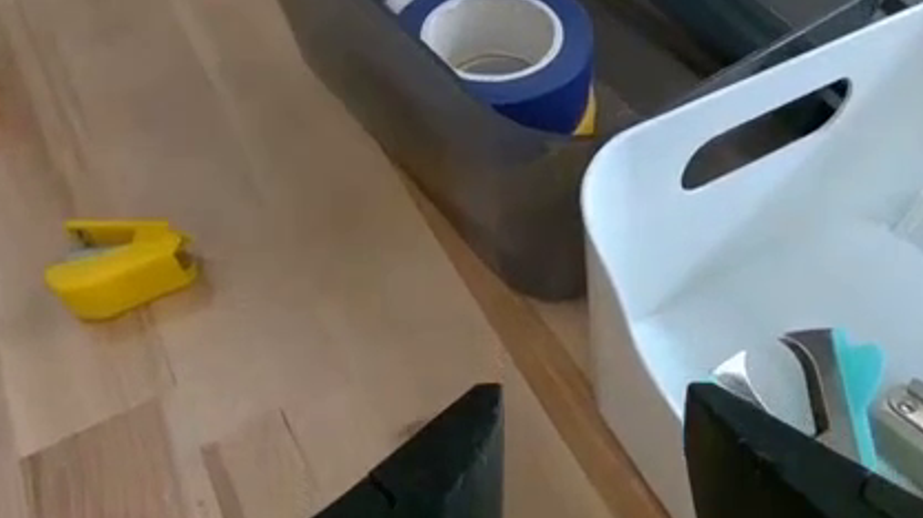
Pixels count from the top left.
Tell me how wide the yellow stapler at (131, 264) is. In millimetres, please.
28 mm
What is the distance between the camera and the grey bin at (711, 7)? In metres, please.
0.284 m
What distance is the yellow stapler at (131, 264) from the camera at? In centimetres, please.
21.5 cm
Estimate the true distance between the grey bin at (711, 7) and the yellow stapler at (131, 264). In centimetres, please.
22.8 cm
